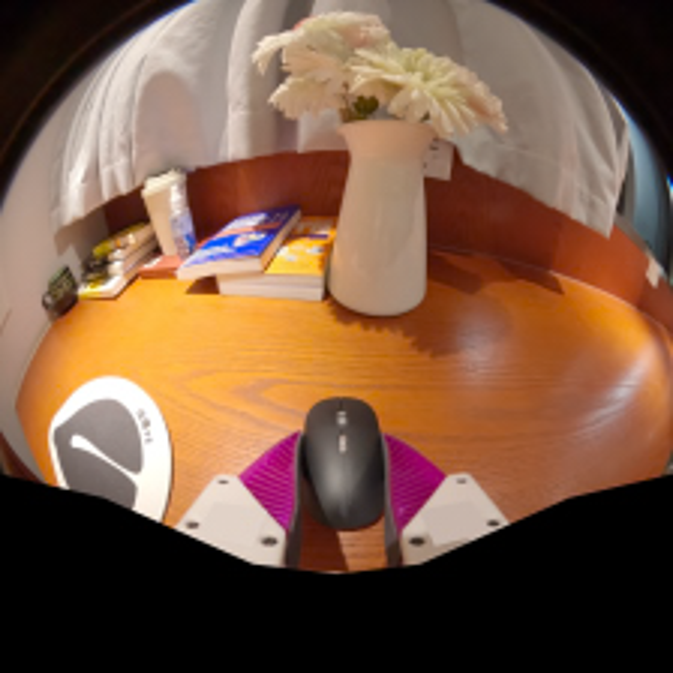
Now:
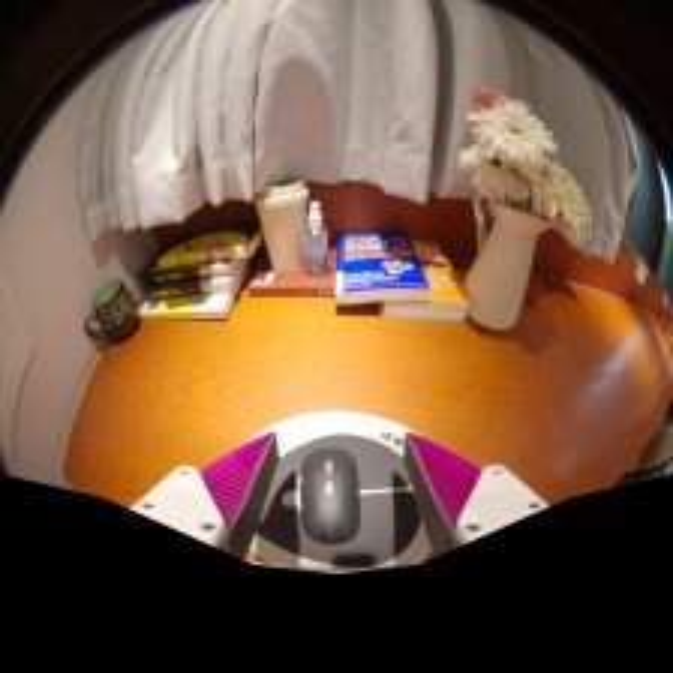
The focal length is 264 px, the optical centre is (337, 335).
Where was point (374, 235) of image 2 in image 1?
[260, 214]
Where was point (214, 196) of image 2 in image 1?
[105, 195]
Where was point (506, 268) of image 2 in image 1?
[363, 216]
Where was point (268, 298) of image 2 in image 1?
[151, 280]
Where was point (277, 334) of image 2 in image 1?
[134, 311]
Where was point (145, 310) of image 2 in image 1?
[81, 290]
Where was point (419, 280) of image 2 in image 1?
[256, 249]
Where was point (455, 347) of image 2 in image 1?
[285, 331]
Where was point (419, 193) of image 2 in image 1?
[241, 149]
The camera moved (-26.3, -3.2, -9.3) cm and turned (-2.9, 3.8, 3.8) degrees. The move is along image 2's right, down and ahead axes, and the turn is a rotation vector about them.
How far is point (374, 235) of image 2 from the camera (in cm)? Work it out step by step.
Same point in image 1: (260, 214)
Lens distortion: too large to triangulate
Depth by eye ≈ 51.4 cm
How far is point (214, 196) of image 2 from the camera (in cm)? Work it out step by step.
Same point in image 1: (105, 195)
Lens distortion: too large to triangulate
Depth by eye ≈ 30.7 cm
